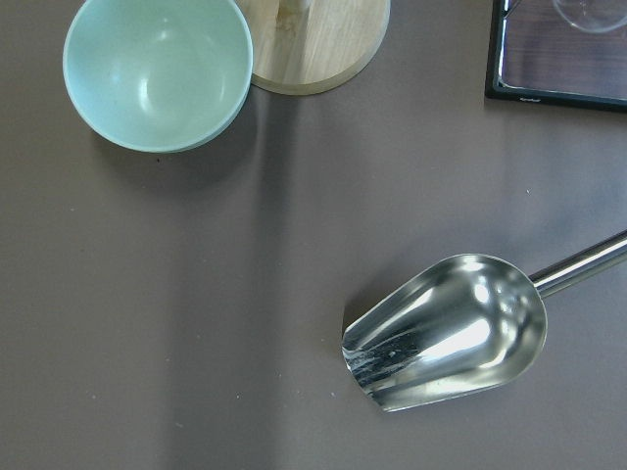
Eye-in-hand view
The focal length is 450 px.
Q: What's the depth to pixel column 71, row 104? In inches, please. No need to be exact. Say it as you would aloud.
A: Fifteen inches
Q: How far apart, point to point, are pixel column 71, row 104 and pixel column 51, row 240? In inches, please. No need to be exact. Say it as you would aloud.
A: Four inches
Q: Give the depth of pixel column 347, row 259 relative to the camera. In inches, please. No need to be exact. Say it as you would aloud.
A: Fourteen inches
Q: Please report the distance between the lens and pixel column 360, row 362. In inches, please. No need to be exact. Say it as you would aloud.
A: Fourteen inches
Q: Report the depth value at pixel column 546, row 224. In inches, please. No need to be exact. Say it as you would aloud.
A: Fourteen inches
Q: distance pixel column 536, row 141 and pixel column 360, row 362
In inches, please. No need to be exact. Say it as you would aloud.
A: Nine inches
